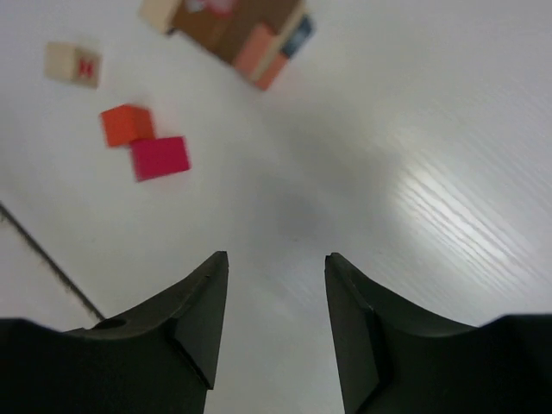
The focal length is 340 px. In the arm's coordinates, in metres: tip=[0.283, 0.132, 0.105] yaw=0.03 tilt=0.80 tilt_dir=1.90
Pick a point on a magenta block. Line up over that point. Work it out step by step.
Magenta block: at (161, 157)
Spot straight below the gripper: (322, 222)
Offset right in the image ≈ -0.131 m
Offset up in the image ≈ 0.053 m
Image right, in the arm's axes = (cos(yaw), sin(yaw)) = (cos(0.03), sin(0.03)) = (1.000, 0.030)
Image up, in the arm's axes = (-sin(yaw), cos(yaw)) = (-0.030, 1.000)
Move = offset right · image right + offset up · image up = -0.131 · (1.000, 0.030) + 0.053 · (-0.030, 1.000) = (-0.133, 0.049) m
Target = tip + move = (0.283, 0.132) + (-0.133, 0.049) = (0.150, 0.181) m
Length of the move = √((-0.133)² + 0.049²) = 0.142 m
Lined up before moving (within 0.02 m)? 0.142 ≥ 0.02, so no
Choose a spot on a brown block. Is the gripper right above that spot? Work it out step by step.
Brown block: at (252, 12)
Spot straight below the gripper: (322, 222)
Offset right in the image ≈ -0.024 m
Offset up in the image ≈ 0.124 m
Image right, in the arm's axes = (cos(yaw), sin(yaw)) = (cos(0.03), sin(0.03)) = (1.000, 0.030)
Image up, in the arm's axes = (-sin(yaw), cos(yaw)) = (-0.030, 1.000)
Move = offset right · image right + offset up · image up = -0.024 · (1.000, 0.030) + 0.124 · (-0.030, 1.000) = (-0.028, 0.123) m
Target = tip + move = (0.283, 0.132) + (-0.028, 0.123) = (0.255, 0.255) m
Length of the move = √((-0.028)² + 0.123²) = 0.126 m
Lined up (within 0.02 m)? 0.126 ≥ 0.02, so no
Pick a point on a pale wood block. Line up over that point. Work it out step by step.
Pale wood block: at (73, 64)
Spot straight below the gripper: (322, 222)
Offset right in the image ≈ -0.204 m
Offset up in the image ≈ 0.131 m
Image right, in the arm's axes = (cos(yaw), sin(yaw)) = (cos(0.03), sin(0.03)) = (1.000, 0.030)
Image up, in the arm's axes = (-sin(yaw), cos(yaw)) = (-0.030, 1.000)
Move = offset right · image right + offset up · image up = -0.204 · (1.000, 0.030) + 0.131 · (-0.030, 1.000) = (-0.208, 0.125) m
Target = tip + move = (0.283, 0.132) + (-0.208, 0.125) = (0.075, 0.257) m
Length of the move = √((-0.208)² + 0.125²) = 0.243 m
Lined up before moving (within 0.02 m)? 0.243 ≥ 0.02, so no
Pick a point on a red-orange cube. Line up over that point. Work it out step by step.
Red-orange cube: at (127, 122)
Spot straight below the gripper: (322, 222)
Offset right in the image ≈ -0.154 m
Offset up in the image ≈ 0.081 m
Image right, in the arm's axes = (cos(yaw), sin(yaw)) = (cos(0.03), sin(0.03)) = (1.000, 0.030)
Image up, in the arm's axes = (-sin(yaw), cos(yaw)) = (-0.030, 1.000)
Move = offset right · image right + offset up · image up = -0.154 · (1.000, 0.030) + 0.081 · (-0.030, 1.000) = (-0.156, 0.076) m
Target = tip + move = (0.283, 0.132) + (-0.156, 0.076) = (0.127, 0.208) m
Length of the move = √((-0.156)² + 0.076²) = 0.174 m
Lined up before moving (within 0.02 m)? 0.174 ≥ 0.02, so no
